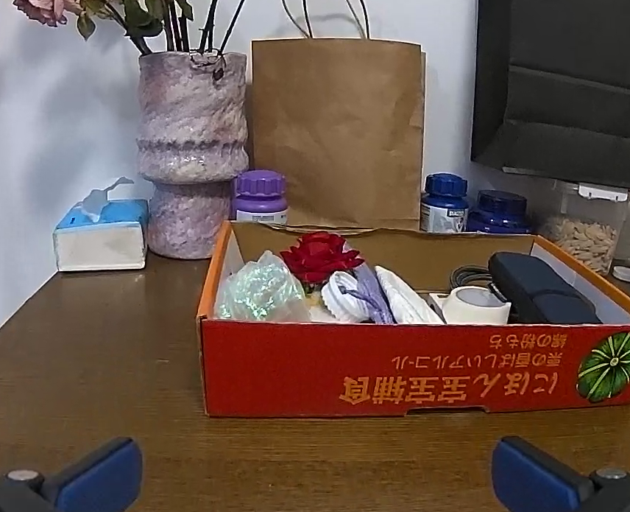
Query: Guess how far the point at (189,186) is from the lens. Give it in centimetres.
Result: 60.1 cm
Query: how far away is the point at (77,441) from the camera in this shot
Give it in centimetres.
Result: 30.1 cm
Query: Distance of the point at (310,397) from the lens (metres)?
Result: 0.335 m
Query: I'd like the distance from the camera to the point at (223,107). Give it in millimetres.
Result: 582 mm
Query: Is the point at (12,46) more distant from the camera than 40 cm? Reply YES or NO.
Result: YES
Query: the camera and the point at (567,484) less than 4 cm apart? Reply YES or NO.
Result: NO
